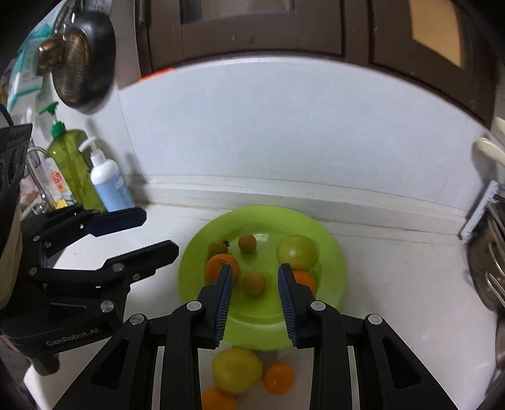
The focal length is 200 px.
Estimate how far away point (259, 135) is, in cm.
25.6
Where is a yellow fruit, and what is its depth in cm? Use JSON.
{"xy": [237, 369], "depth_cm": 13.1}
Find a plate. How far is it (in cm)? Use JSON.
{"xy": [255, 323], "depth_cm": 19.4}
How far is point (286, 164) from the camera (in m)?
0.28
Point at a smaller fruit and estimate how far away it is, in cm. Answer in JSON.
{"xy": [248, 244], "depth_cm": 26.2}
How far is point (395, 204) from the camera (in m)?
0.27
